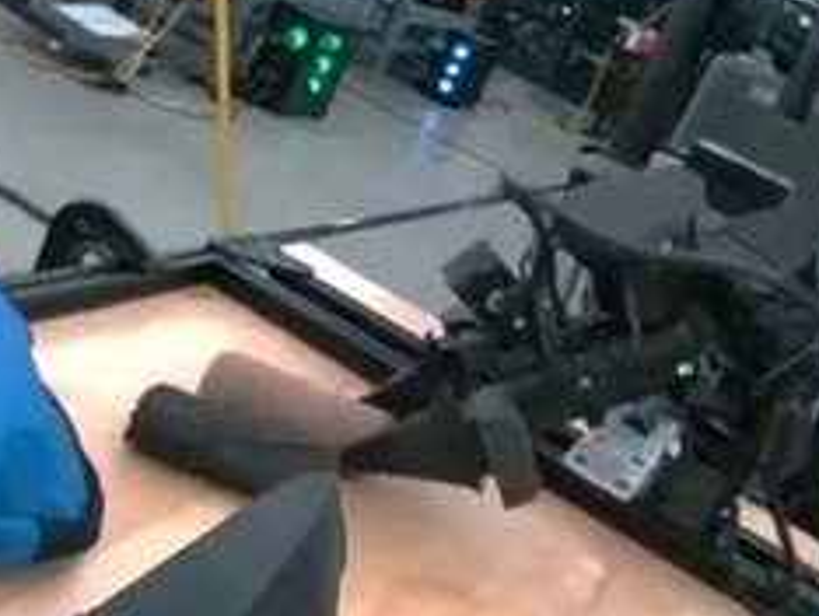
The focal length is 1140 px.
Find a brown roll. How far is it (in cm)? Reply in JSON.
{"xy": [292, 407], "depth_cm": 63.5}
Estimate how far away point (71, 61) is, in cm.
450.0
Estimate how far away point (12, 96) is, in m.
3.83
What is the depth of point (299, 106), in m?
5.30
